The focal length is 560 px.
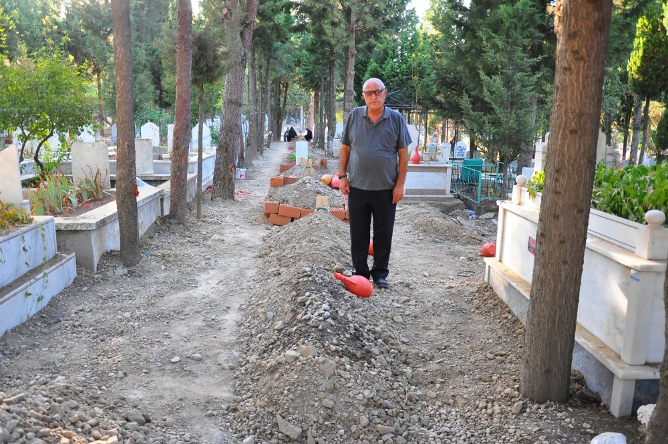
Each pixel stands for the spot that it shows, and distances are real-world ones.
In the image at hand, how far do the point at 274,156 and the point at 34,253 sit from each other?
26074 mm

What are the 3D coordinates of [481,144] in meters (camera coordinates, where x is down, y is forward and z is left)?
(-2.28, 16.25, -4.33)

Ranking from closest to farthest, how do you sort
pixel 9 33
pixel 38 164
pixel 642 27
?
pixel 38 164 < pixel 642 27 < pixel 9 33

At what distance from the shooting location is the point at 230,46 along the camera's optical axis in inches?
407

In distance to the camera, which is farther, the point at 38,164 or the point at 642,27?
the point at 642,27

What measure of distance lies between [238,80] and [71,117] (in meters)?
3.82

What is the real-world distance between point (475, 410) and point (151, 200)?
6.49 metres

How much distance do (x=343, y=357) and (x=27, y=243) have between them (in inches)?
132

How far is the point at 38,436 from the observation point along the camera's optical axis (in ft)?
8.54

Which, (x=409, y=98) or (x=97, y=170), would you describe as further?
(x=409, y=98)

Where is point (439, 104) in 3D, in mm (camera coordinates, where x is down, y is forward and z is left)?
(-4552, 21578, -4111)

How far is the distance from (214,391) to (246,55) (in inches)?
428

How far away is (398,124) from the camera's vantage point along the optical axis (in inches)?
206

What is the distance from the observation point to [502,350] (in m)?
4.42

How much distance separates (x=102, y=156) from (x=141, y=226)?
1802 mm

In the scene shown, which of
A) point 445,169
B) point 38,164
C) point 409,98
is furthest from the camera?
point 409,98

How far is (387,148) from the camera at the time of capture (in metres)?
5.22

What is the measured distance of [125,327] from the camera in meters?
4.89

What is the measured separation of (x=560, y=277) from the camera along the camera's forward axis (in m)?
3.22

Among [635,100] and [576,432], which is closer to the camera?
[576,432]

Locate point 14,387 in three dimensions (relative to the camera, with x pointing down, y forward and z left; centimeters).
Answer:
(108, 364, 210)

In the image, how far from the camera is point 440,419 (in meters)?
3.54

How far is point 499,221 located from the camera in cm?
601
